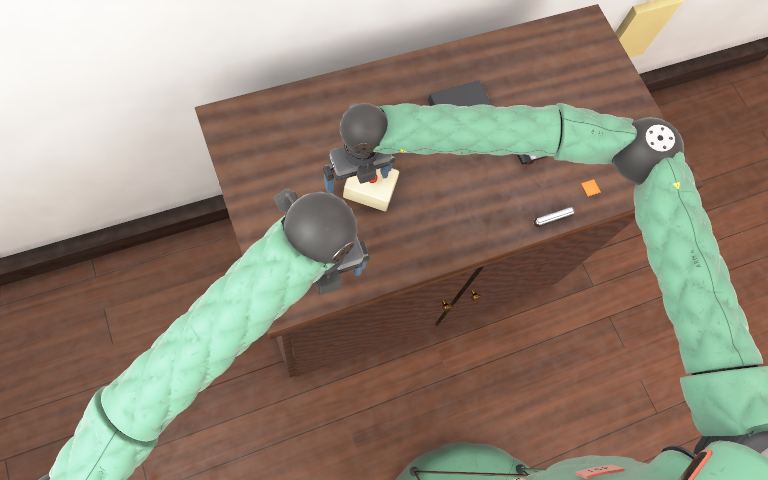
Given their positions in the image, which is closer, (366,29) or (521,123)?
(521,123)

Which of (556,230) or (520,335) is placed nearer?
(556,230)

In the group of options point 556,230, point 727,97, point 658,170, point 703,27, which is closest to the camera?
point 658,170

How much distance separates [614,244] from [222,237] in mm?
1434

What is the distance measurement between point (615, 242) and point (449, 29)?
3.576 feet

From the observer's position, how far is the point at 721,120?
105.07 inches

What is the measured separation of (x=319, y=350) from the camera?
178.2 cm

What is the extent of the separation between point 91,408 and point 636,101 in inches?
54.12

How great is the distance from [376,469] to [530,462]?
1.651 feet

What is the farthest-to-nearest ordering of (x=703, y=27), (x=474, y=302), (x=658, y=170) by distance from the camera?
(x=703, y=27)
(x=474, y=302)
(x=658, y=170)

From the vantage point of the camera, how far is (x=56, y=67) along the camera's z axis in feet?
4.58

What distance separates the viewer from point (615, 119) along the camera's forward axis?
110.9 cm

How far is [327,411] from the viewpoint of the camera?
2.09 meters

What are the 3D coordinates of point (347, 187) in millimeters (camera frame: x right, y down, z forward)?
(-77, -111, 1360)

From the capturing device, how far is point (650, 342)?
2.29 meters

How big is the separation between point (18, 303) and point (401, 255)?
4.723 ft

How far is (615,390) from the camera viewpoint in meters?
2.22

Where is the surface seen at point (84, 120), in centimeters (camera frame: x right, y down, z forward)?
(-73.9, -29.5, 159.4)

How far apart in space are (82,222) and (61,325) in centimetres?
34.8

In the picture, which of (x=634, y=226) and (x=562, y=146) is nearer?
(x=562, y=146)

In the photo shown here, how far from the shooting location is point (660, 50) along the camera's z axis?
2.47 m

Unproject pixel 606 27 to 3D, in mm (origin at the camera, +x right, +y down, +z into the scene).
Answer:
(571, -545, 1658)

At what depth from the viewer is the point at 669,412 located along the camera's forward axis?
7.245ft
